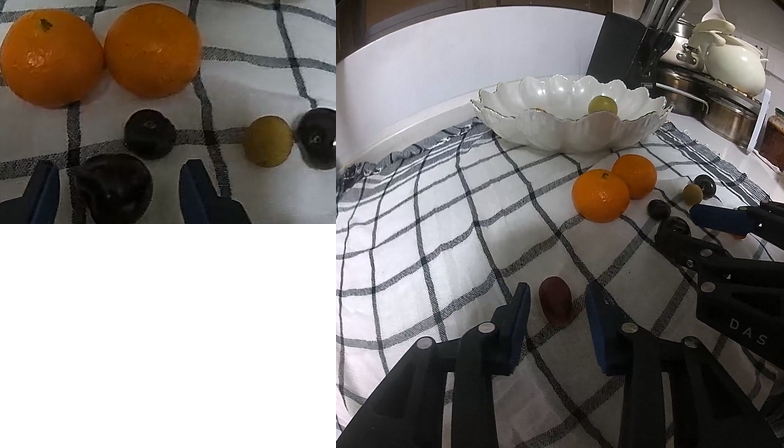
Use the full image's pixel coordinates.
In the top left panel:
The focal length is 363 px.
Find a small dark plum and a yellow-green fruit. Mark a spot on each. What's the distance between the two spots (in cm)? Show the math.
Small dark plum: pixel (149, 134), depth: about 14.8 cm
Yellow-green fruit: pixel (268, 140), depth: about 14.2 cm
Gap across the image: about 5.0 cm
Depth gap = 14.8 - 14.2 = 0.6 cm
Distance = sqrt(gap across the image^2 + depth gap^2) = sqrt(5.0^2 + 0.6^2) = 5.0 cm
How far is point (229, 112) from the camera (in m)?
0.170
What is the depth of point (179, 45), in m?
0.158
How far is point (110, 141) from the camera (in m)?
0.157
